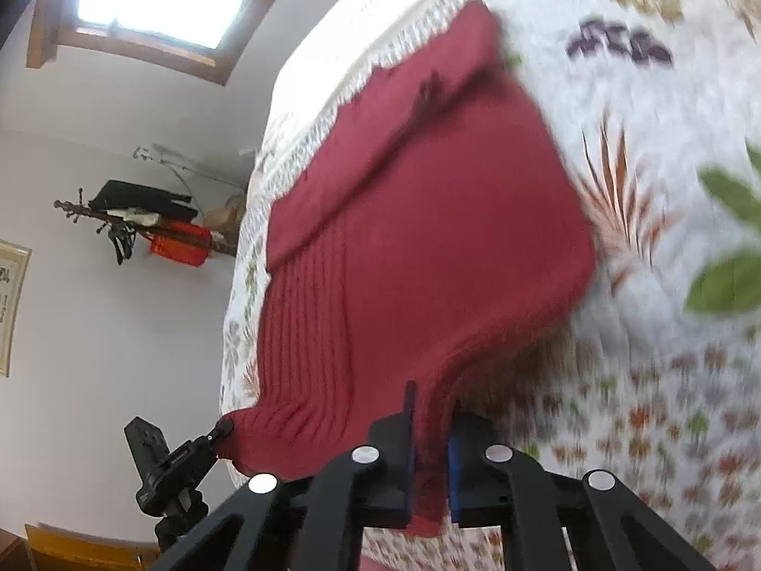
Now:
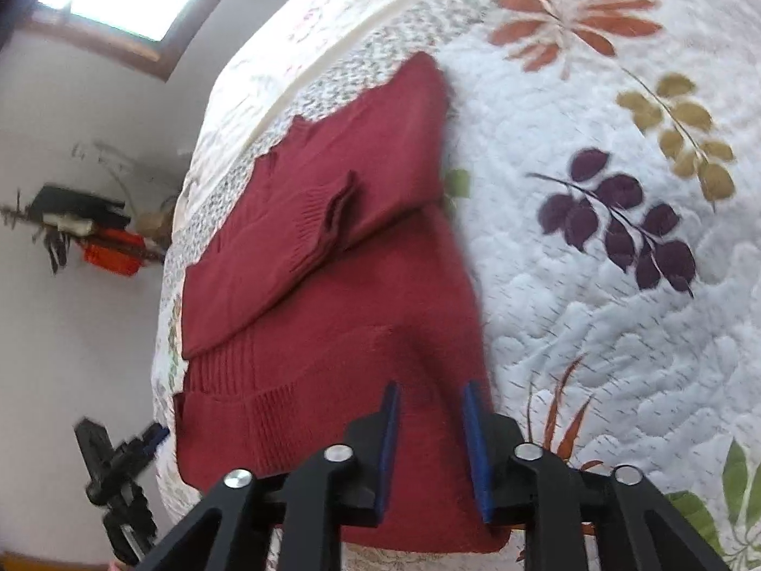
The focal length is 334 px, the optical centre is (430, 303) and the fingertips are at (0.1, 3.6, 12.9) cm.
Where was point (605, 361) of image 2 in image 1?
[626, 102]
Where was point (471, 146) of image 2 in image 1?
[518, 42]
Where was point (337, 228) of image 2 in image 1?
[428, 98]
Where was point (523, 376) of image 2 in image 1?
[577, 130]
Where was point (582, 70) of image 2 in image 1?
out of view
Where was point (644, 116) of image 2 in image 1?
out of view
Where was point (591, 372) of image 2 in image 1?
[620, 112]
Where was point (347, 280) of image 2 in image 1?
[439, 132]
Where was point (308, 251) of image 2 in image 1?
[404, 121]
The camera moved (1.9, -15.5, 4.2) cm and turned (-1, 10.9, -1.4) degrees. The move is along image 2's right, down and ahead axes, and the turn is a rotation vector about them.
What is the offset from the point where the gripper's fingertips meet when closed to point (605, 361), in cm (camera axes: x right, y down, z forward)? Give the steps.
Match in image 1: (626, 102)
Lens distortion: too large to triangulate
Depth by eye: about 13.7 cm
Right of the camera: about 8.1 cm
Down from the camera: about 2.6 cm
From the fingertips = (right, down, depth) - fingertips = (8.1, 2.6, 13.7) - (0.1, 3.6, 12.9) = (8.0, -1.0, 0.8) cm
Is that point where the fingertips would close? no
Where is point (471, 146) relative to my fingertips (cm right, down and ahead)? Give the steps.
Match in image 1: (518, 42)
Lens distortion: too large to triangulate
Depth by eye: about 21.9 cm
Right of the camera: about 2.9 cm
Down from the camera: about -11.3 cm
From the fingertips = (right, down, depth) - fingertips = (2.9, -11.3, 21.9) - (0.1, 3.6, 12.9) = (2.8, -14.9, 9.0) cm
Is that point where the fingertips would close? no
